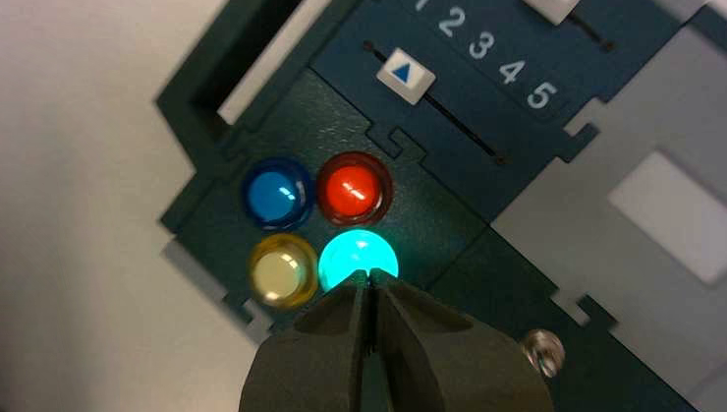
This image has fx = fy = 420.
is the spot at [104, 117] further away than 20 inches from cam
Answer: no
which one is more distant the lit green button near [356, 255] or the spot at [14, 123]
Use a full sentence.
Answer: Ranking the lit green button near [356, 255] and the spot at [14, 123] by depth, the farther comes out as the spot at [14, 123].
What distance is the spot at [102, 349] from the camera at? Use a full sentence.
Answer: Measured from the camera, the spot at [102, 349] is 12 inches away.
